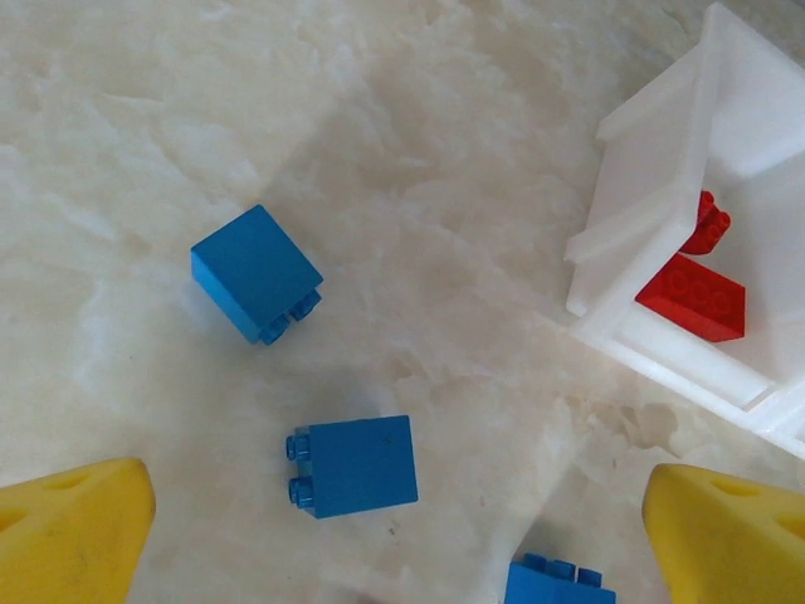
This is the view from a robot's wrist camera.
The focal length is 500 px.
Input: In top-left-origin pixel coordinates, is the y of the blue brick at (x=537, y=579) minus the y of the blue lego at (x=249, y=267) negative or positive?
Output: Positive.
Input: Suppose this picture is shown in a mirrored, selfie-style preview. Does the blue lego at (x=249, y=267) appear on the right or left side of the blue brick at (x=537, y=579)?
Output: Right.
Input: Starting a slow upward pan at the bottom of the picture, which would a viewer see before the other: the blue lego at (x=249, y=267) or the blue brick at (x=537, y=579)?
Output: The blue brick.
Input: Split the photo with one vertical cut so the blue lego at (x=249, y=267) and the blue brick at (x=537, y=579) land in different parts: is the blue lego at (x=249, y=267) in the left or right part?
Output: Left.
